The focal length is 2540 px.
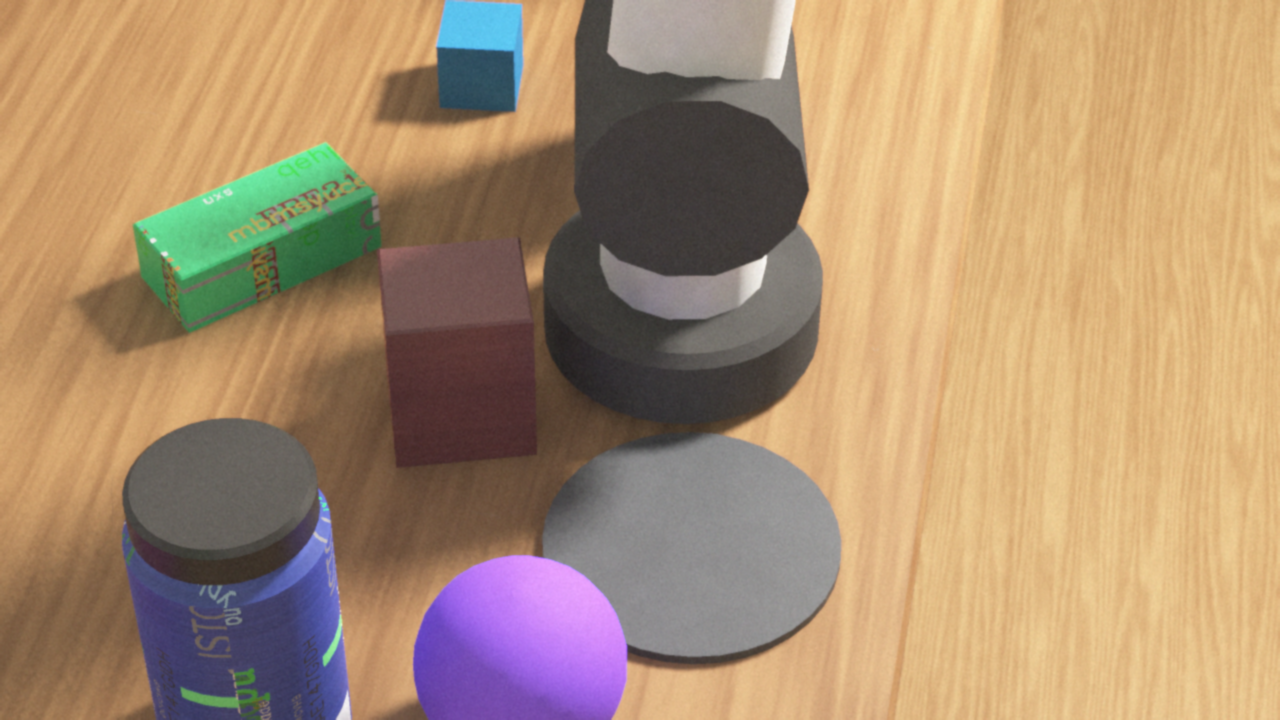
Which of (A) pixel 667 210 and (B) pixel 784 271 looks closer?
(A) pixel 667 210

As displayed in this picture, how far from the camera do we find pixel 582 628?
0.769 metres

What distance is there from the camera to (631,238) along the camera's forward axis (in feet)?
2.816

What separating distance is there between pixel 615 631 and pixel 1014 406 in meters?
1.124

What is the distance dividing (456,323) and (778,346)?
0.393ft

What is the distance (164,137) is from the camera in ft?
3.368

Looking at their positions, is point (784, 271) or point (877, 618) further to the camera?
point (784, 271)

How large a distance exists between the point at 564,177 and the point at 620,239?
0.518ft

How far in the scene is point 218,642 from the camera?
0.733 meters

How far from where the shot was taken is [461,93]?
1036 millimetres

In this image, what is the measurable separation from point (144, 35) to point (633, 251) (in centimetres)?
31.3

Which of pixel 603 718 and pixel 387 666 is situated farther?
pixel 387 666

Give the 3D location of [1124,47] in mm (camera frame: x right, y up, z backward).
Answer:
(416, 268, -2182)

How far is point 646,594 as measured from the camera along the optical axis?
0.851 meters

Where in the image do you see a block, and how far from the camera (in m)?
(458, 351), 0.860 m

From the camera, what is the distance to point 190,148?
3.352 ft

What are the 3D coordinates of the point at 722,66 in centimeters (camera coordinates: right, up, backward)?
(2.7, 9.5, -82.4)

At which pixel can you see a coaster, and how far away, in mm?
(698,544), 867 mm

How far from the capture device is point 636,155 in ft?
2.733
